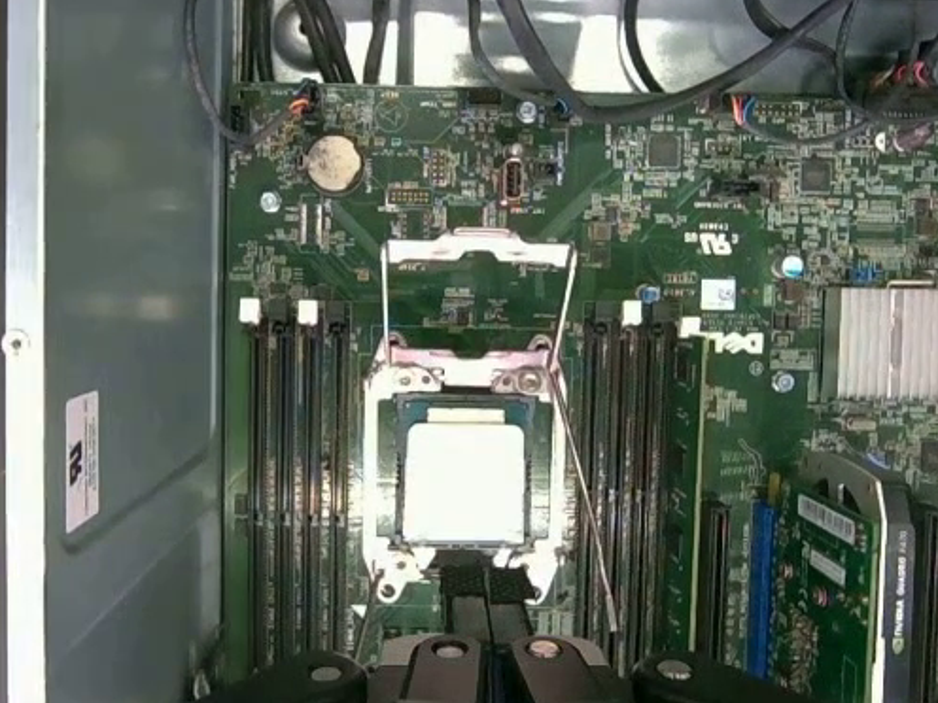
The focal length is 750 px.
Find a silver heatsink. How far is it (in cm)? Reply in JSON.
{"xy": [891, 335], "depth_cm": 28.0}
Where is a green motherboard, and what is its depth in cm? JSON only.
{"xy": [732, 254], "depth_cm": 28.6}
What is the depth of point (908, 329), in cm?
27.9
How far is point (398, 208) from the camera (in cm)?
28.3
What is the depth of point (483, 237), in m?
0.276
